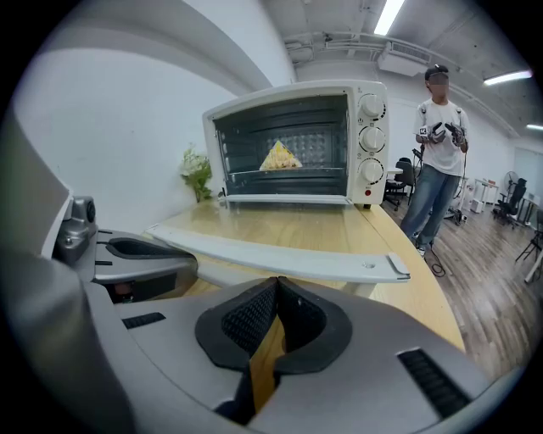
the depth at the spot at pixel (184, 208)?
Answer: I'd say 41.5 centimetres.
How far is the spot at pixel (307, 210) located from the spot at pixel (283, 161)?
Answer: It's about 12.9 centimetres.
Answer this for the image: the spot at pixel (283, 161) closer to the camera than the spot at pixel (356, 247)? (yes/no)
Answer: No.
The spot at pixel (238, 302) is how far from the camera?
Answer: 6.5 centimetres, roughly.
Tell me the distance from the camera to the spot at pixel (270, 192).
Answer: About 32.7 centimetres.
